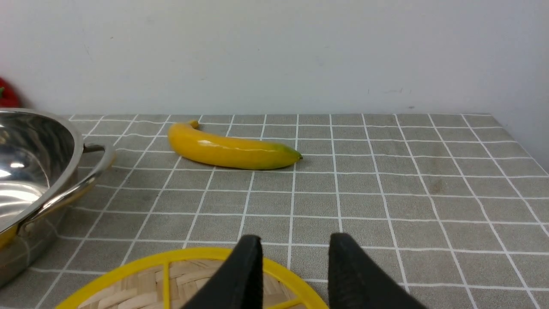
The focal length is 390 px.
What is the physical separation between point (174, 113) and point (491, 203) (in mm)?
446

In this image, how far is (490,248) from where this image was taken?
13.66 inches

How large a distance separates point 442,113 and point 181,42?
0.396m

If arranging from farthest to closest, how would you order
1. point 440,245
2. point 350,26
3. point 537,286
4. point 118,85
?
point 118,85 → point 350,26 → point 440,245 → point 537,286

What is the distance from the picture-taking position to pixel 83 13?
522 millimetres

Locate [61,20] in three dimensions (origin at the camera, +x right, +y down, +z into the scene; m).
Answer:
(-0.299, -0.191, 0.528)

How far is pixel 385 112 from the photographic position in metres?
0.591

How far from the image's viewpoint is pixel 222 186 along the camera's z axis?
17.12 inches

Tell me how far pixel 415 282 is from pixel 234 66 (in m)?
0.380

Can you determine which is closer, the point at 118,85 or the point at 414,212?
the point at 414,212

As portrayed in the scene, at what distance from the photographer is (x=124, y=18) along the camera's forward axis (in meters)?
0.524

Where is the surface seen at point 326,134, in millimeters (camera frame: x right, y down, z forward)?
(60, -37, 533)

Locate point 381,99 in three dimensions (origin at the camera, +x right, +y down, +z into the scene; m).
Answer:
(0.147, -0.092, 0.580)

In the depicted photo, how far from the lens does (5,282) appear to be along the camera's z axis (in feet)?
1.035

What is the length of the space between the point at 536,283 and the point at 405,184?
0.508 feet

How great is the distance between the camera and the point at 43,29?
1.757 ft

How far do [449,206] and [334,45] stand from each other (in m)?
0.266

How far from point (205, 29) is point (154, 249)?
1.029 feet

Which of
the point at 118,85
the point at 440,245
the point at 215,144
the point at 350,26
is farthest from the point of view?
the point at 118,85

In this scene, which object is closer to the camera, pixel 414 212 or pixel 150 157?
pixel 414 212

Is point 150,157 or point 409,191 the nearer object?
point 409,191

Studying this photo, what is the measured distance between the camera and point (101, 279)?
0.308 metres

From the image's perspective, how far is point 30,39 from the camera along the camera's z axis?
0.544 metres
